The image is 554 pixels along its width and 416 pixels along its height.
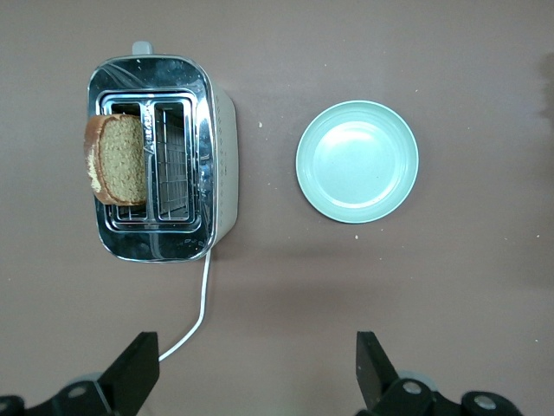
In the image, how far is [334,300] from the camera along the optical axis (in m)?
0.603

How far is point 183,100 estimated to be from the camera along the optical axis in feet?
1.270

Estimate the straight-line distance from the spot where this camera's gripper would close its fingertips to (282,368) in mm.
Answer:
515

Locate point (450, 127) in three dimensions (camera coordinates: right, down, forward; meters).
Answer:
(0.285, -0.140, 0.557)

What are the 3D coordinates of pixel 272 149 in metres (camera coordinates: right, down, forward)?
(-0.013, -0.106, 0.571)

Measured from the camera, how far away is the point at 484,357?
60.8cm

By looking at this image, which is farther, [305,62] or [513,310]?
[513,310]

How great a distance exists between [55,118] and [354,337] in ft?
2.151

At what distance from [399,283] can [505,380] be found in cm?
27.2

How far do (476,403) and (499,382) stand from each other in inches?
26.71

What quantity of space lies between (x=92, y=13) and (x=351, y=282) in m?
0.634

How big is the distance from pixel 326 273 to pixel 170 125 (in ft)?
1.168

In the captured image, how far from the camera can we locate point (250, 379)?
24.80 inches

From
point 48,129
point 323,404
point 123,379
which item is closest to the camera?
point 123,379

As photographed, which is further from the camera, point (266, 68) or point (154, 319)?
point (154, 319)

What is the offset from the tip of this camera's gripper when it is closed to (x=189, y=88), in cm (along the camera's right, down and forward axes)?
(-9.4, -20.4, 22.1)

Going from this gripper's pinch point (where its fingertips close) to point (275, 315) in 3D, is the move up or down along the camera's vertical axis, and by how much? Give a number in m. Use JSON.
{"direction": "down", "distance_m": 0.127}

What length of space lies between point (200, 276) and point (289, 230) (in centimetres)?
18.1

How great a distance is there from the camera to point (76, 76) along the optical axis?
566mm

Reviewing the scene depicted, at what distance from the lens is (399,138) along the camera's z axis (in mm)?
545

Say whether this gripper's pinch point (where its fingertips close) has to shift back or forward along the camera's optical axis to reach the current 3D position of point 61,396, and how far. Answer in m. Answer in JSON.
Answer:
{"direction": "back", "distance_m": 0.063}

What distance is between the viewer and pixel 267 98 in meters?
0.560

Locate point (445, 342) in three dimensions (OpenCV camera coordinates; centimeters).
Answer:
(30.2, 23.9, 60.7)

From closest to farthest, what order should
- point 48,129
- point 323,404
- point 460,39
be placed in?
point 460,39 < point 48,129 < point 323,404

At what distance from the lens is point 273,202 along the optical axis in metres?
0.583

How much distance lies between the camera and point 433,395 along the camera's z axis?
10.1 centimetres

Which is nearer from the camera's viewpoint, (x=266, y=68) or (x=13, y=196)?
(x=266, y=68)
